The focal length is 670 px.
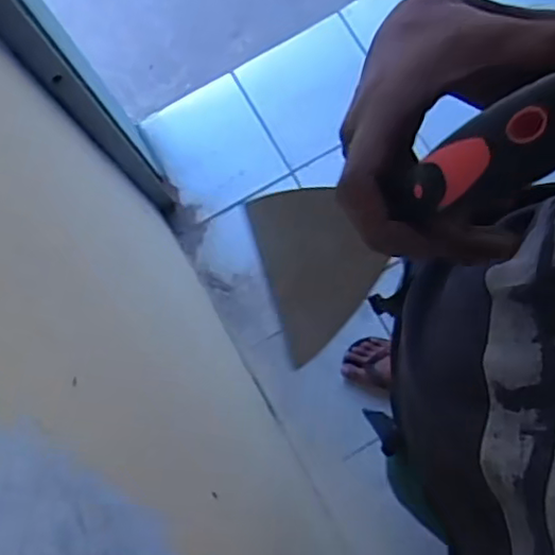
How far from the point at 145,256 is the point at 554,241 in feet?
3.846

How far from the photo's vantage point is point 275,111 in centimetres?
155.8

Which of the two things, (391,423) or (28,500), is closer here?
(28,500)

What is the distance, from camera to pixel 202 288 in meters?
1.486

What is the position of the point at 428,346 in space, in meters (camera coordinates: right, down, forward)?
(0.099, 0.045, 0.439)

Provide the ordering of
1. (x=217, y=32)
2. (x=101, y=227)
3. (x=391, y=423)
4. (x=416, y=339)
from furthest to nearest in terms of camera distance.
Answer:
(x=217, y=32) → (x=101, y=227) → (x=391, y=423) → (x=416, y=339)

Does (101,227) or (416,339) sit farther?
(101,227)

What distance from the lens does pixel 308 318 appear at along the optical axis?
0.342m

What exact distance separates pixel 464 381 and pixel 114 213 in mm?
1031

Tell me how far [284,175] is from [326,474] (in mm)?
672

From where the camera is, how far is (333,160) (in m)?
1.553

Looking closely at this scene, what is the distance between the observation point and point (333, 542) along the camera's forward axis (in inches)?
56.36

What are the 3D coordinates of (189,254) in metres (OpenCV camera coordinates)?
(-0.199, -0.054, 1.520)

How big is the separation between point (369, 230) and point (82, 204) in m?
1.066

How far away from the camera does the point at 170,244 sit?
4.807 feet

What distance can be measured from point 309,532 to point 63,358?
62.0cm

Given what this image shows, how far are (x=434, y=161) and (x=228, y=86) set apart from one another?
1.393 metres

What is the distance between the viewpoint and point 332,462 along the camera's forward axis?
4.812 ft

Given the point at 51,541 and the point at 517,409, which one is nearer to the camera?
the point at 51,541

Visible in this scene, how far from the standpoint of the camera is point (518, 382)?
34.9 centimetres

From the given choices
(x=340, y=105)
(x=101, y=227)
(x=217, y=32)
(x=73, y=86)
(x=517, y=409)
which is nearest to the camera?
(x=517, y=409)

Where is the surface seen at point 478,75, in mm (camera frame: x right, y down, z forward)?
(88, -89, 286)

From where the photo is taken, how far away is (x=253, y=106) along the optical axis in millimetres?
1562
